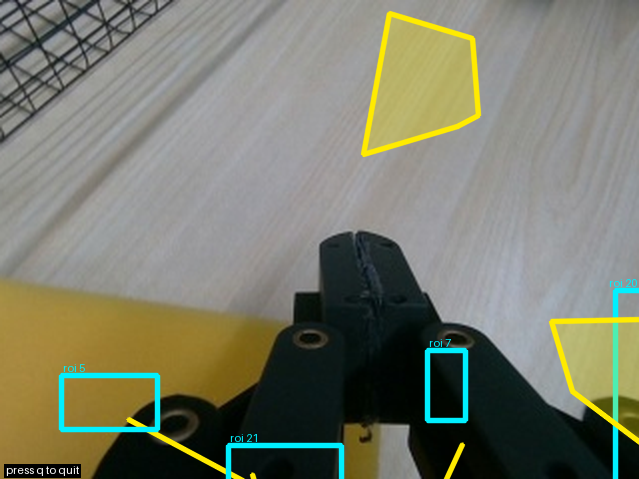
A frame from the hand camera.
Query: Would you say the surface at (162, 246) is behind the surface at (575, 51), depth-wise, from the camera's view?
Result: Nope.
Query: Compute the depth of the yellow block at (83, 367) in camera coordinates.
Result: 125 millimetres.
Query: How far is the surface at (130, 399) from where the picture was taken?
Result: Its depth is about 123 millimetres.
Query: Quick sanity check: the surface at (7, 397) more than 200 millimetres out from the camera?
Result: Nope.
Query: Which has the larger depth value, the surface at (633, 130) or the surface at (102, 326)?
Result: The surface at (633, 130), by depth.
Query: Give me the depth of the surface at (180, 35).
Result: It's 182 millimetres away.
